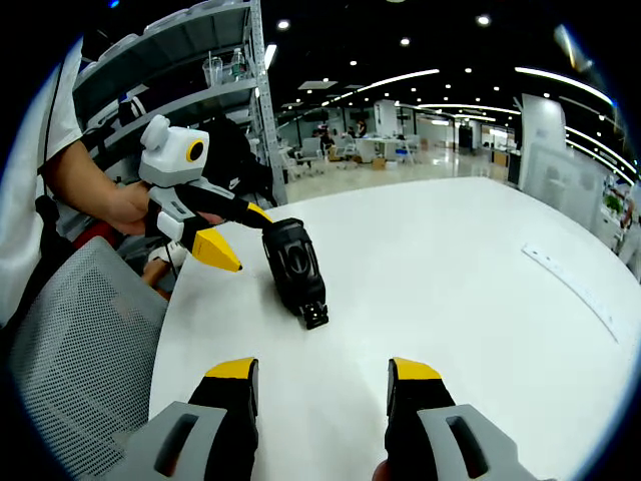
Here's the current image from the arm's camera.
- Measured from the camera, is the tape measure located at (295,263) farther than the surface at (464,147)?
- no
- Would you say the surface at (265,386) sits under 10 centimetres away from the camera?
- no
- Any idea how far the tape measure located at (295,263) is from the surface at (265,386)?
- 119 millimetres
